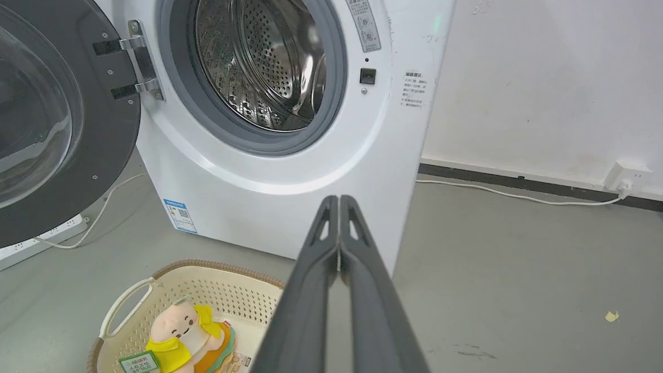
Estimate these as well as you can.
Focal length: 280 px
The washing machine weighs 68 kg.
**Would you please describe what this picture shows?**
A gripper points towards a white front-loading washing machine with its door open, beside a light-coloured basket holding a plush toy on a grey floor.

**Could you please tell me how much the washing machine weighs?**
68 kg

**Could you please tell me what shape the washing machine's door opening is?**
The door opening is round.

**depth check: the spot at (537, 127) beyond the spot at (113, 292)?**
yes

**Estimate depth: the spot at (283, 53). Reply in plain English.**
77.7 cm or so.

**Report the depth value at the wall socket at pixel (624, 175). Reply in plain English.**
80.5 cm, roughly.

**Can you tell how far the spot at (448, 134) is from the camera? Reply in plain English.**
Estimated at 92.7 cm.

